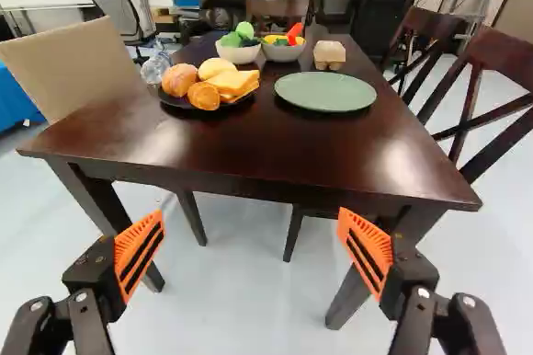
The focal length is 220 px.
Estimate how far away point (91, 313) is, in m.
0.096
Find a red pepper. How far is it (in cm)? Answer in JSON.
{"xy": [294, 32], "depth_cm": 80.9}
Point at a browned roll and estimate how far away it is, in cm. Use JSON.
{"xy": [179, 79], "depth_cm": 54.6}
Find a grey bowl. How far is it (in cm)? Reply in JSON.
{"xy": [283, 53], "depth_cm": 75.3}
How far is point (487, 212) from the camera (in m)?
1.103
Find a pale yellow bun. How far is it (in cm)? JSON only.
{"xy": [217, 68], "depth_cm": 61.0}
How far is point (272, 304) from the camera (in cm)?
79.5
